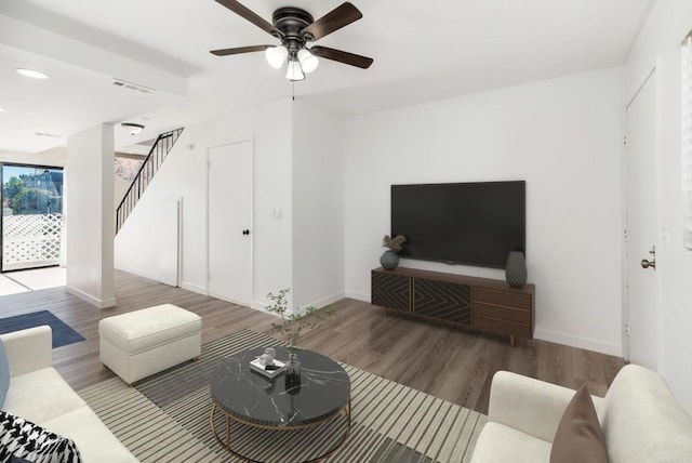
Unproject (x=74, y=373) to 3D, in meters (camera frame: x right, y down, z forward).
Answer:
(-2.18, 1.14, 2.65)

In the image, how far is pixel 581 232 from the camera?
126 inches

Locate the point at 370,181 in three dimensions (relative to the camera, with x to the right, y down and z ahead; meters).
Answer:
(0.34, -0.70, 4.62)

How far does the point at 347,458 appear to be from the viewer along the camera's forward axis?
1.79m

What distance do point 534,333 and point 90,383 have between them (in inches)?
158

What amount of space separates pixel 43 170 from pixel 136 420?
771cm

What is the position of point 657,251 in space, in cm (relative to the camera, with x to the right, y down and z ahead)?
(186, 12, 197)

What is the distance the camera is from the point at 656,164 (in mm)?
1973

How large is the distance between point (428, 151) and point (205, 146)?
3254 millimetres

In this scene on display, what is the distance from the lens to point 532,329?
3076 mm

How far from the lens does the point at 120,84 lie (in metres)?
3.02

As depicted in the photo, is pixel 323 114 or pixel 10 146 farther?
pixel 10 146

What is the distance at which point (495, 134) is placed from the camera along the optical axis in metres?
3.61

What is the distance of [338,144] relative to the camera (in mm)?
4777

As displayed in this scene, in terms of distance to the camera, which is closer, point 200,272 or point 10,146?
point 200,272

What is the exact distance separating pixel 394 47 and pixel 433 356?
8.88 feet

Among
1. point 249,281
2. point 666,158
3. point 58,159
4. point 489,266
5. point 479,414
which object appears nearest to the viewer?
point 666,158

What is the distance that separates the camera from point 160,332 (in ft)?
8.43

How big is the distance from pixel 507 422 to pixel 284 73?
10.7 ft

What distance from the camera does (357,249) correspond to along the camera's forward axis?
4.78 metres

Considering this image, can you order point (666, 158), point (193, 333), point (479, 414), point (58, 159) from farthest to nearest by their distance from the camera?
point (58, 159) > point (193, 333) > point (479, 414) > point (666, 158)

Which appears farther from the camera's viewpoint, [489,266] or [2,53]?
[489,266]

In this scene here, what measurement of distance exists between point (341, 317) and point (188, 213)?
300cm
